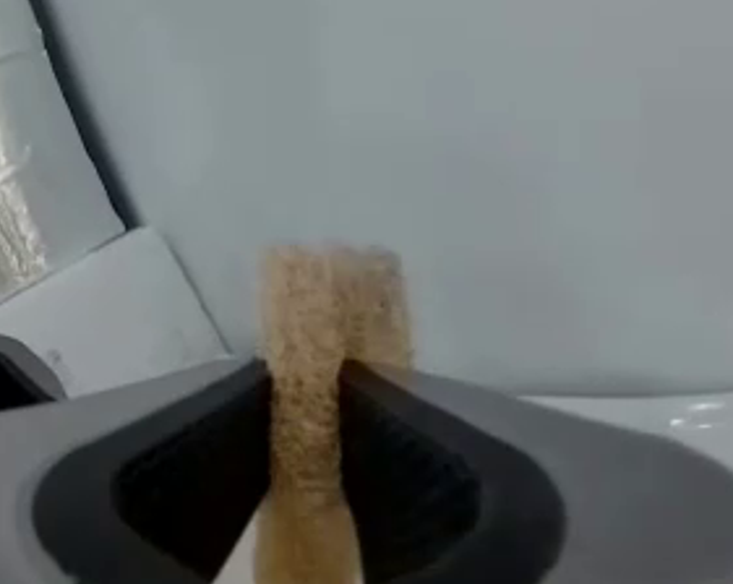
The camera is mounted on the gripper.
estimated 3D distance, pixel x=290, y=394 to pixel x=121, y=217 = 69.4 centimetres
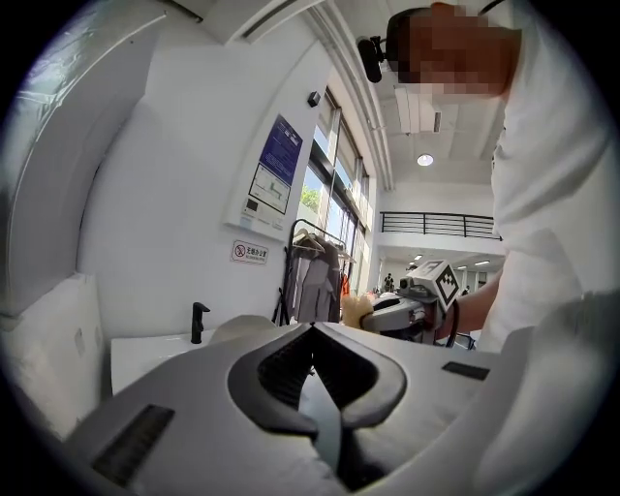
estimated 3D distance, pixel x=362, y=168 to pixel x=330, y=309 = 448.0 centimetres
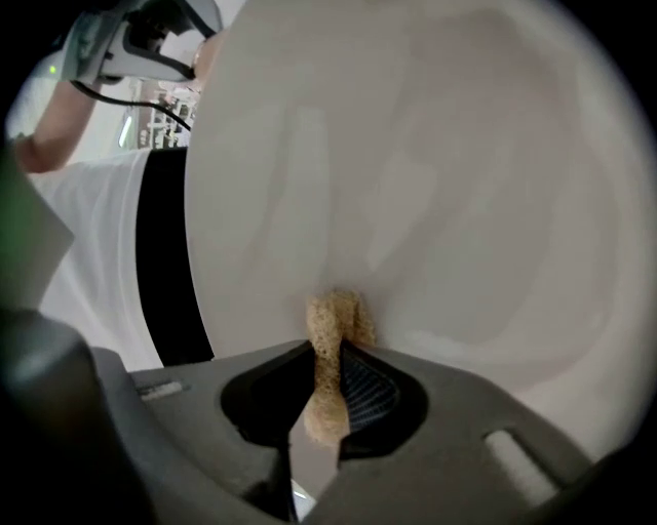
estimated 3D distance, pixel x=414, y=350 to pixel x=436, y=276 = 6.0 centimetres
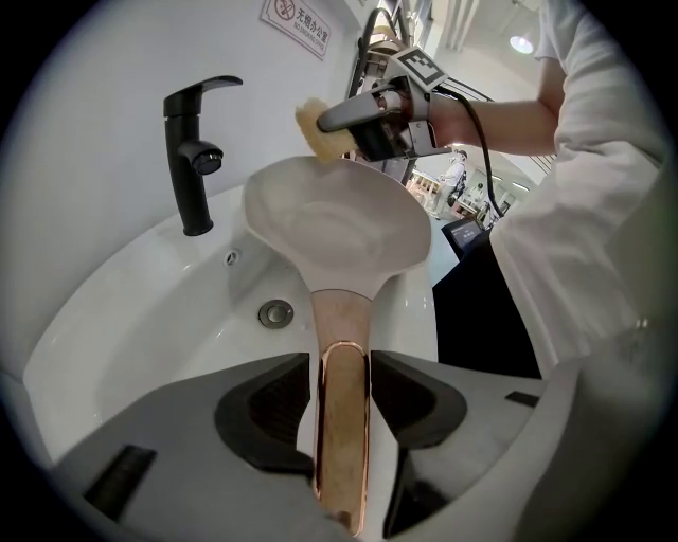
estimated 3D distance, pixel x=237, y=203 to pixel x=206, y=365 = 25.2 centimetres
